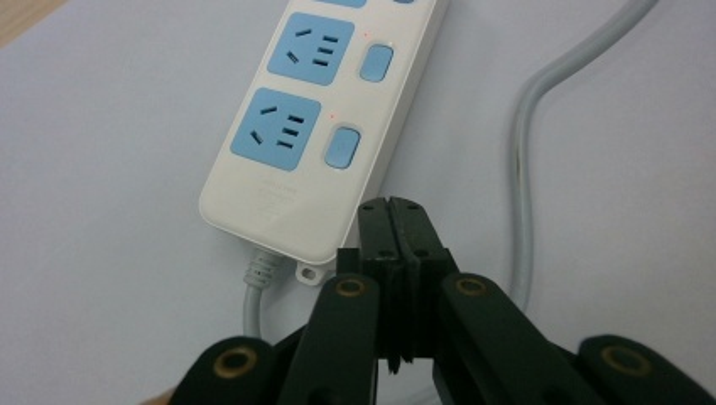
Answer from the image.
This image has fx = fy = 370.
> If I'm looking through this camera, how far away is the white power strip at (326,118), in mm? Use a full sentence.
In this image, the depth of the white power strip at (326,118) is roughly 160 millimetres.
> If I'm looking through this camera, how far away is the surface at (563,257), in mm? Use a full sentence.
In this image, the depth of the surface at (563,257) is roughly 156 millimetres.
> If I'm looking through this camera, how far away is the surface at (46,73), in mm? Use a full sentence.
In this image, the depth of the surface at (46,73) is roughly 240 millimetres.
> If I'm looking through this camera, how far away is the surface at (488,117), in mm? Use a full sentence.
In this image, the depth of the surface at (488,117) is roughly 177 millimetres.
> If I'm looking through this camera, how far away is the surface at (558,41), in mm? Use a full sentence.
In this image, the depth of the surface at (558,41) is roughly 181 millimetres.
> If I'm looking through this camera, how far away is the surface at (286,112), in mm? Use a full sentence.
In this image, the depth of the surface at (286,112) is roughly 164 millimetres.
